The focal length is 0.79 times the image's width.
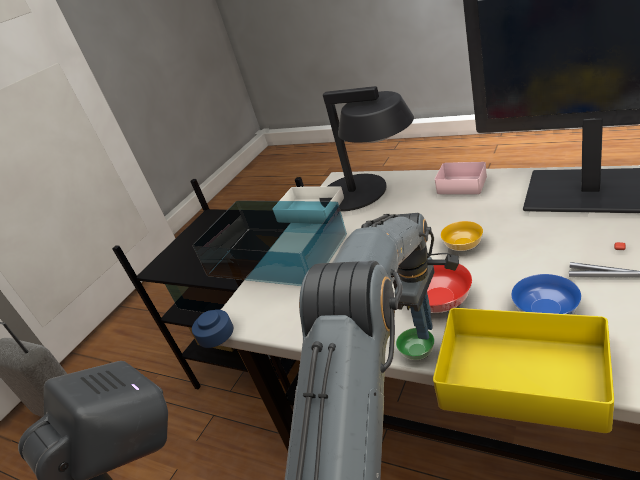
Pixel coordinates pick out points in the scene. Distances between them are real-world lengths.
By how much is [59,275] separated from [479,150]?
2.75 m

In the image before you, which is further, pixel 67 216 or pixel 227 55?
pixel 227 55

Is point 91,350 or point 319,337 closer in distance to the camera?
point 319,337

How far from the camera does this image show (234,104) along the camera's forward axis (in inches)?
172.60

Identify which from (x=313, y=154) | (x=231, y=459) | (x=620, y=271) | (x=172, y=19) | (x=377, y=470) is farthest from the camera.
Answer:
(x=313, y=154)

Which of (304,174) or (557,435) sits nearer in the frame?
(557,435)

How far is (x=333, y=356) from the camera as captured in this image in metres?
0.57

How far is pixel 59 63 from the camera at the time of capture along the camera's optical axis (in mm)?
2693

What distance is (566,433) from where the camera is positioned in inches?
68.74

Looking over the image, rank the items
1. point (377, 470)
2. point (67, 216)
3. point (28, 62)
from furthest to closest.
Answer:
point (67, 216) > point (28, 62) > point (377, 470)

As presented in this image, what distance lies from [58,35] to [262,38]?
71.32 inches

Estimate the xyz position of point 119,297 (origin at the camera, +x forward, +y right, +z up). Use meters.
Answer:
(3.094, -1.211, -0.347)

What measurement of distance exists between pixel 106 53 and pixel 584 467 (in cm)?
333.0

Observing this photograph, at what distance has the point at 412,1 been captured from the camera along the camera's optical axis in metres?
3.49

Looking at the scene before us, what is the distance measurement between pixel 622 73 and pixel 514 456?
1036 mm

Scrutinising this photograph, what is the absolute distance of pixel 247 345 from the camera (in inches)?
56.26

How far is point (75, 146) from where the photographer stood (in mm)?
2792

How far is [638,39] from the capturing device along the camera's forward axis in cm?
125.8

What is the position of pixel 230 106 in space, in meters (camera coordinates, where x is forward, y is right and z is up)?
(4.339, -0.758, 1.131)

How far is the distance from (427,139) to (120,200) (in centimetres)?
225.2

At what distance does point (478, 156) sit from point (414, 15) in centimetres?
107.2

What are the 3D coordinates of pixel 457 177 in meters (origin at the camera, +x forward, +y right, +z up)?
(1.839, 0.494, 0.224)

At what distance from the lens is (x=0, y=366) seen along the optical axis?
7.310 feet
